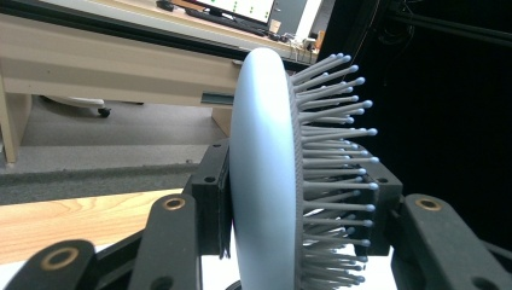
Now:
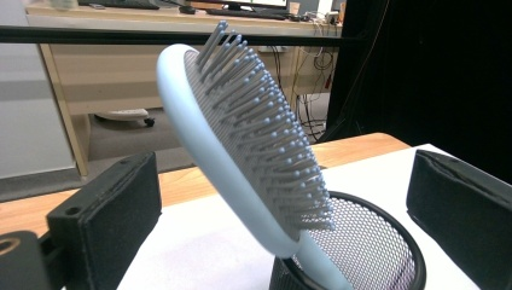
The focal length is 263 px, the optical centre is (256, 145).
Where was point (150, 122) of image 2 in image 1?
[105, 113]
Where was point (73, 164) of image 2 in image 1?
[0, 148]
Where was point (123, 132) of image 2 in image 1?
[71, 118]
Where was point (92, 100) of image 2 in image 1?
[37, 80]
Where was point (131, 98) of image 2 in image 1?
[85, 85]
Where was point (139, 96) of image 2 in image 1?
[95, 85]
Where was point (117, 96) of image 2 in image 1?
[69, 80]
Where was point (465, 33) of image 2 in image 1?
[422, 86]
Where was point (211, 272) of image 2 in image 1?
out of view
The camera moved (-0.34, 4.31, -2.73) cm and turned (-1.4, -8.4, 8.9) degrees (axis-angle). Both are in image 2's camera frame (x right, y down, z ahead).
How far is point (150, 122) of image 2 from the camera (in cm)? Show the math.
In image 1: (105, 113)
Lens distortion: small
Without the rotation = (105, 113) rotated by (1.4, 8.4, -8.9) degrees = (149, 128)
Shift in y = 128 − 122 = 6 px, too small to triangulate
Estimated depth ≈ 178.1 cm
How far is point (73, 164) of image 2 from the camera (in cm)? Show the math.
In image 1: (0, 148)
Lens distortion: small
Without the rotation = (0, 148) rotated by (1.4, 8.4, -8.9) degrees = (69, 174)
Shift in y = 174 − 164 = 10 px
Pixels from centre = 174 − 145 = 29 px
Depth = (focal length × move down − pixels from centre × move ahead) ÷ shift = (263 × 4.31 − 29 × (-2.73)) ÷ 10 = (1133.53 − (-79.17)) ÷ 10 = 1212.7 ÷ 10 = 121.3 cm
